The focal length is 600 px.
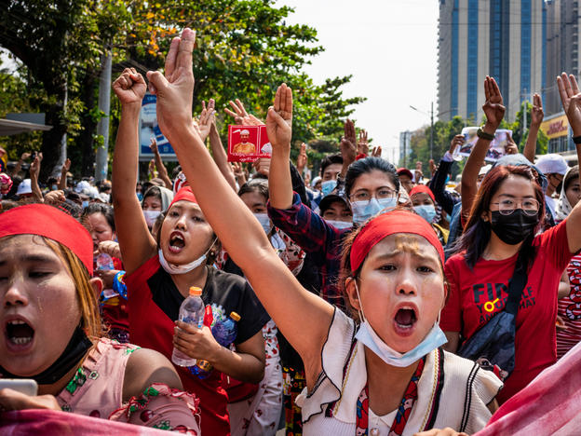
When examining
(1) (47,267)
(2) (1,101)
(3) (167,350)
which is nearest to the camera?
(1) (47,267)

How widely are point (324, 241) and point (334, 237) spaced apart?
78 mm

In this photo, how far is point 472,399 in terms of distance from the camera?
6.20 ft

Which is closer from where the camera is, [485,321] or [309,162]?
[485,321]

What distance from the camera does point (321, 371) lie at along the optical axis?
6.44 feet

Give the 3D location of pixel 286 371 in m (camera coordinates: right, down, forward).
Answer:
(-0.03, 0.94, 3.69)

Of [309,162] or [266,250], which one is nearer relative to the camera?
[266,250]

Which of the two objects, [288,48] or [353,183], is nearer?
[353,183]

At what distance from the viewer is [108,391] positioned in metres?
1.80

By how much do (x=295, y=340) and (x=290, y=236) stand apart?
1.19 meters

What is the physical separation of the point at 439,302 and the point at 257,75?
53.0 ft

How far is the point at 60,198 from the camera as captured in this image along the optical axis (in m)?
5.75

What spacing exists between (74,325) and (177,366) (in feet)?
2.76

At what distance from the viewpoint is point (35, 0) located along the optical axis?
35.7ft

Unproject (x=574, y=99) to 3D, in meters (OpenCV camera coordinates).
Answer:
(1.45, -0.61, 3.04)

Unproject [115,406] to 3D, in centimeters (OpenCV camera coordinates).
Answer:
(-52, 56, 178)

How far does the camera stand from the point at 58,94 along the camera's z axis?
43.2ft

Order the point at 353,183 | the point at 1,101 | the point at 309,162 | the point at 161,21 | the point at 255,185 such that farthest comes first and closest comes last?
the point at 309,162 → the point at 1,101 → the point at 161,21 → the point at 255,185 → the point at 353,183

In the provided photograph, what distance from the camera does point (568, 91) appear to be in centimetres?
313

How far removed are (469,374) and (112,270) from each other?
219cm

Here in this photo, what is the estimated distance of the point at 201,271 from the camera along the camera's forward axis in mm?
2931

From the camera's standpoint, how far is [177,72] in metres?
2.02

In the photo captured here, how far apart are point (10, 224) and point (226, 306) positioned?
1.16 metres
